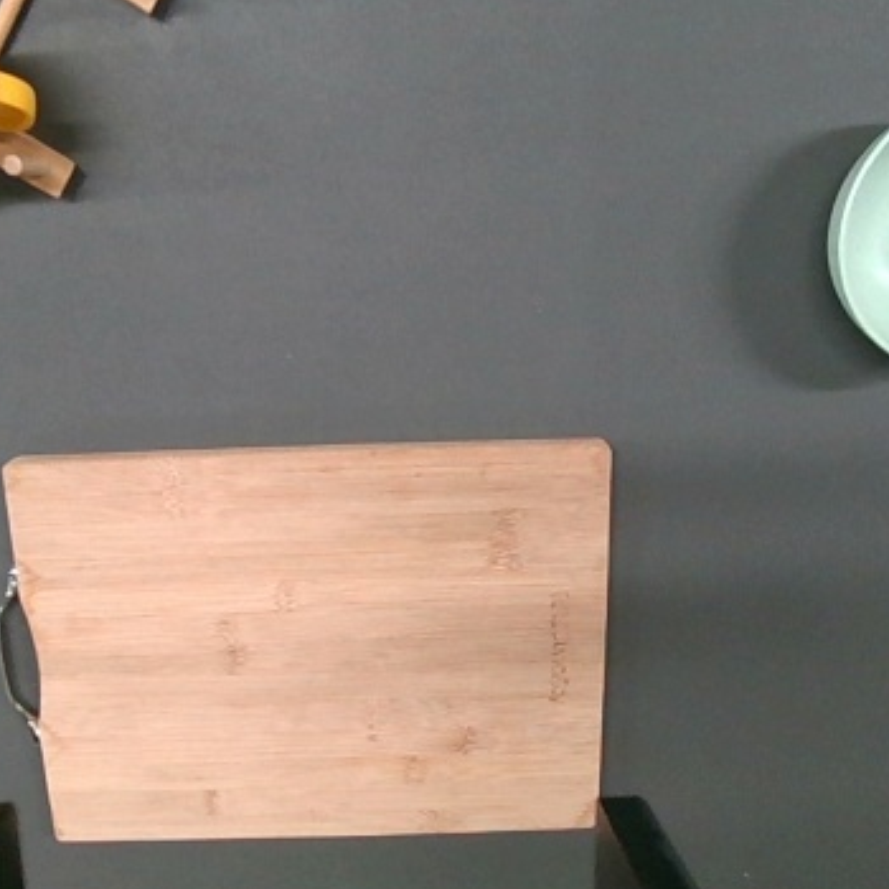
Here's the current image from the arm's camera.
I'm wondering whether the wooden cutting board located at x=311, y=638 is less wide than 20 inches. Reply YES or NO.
YES
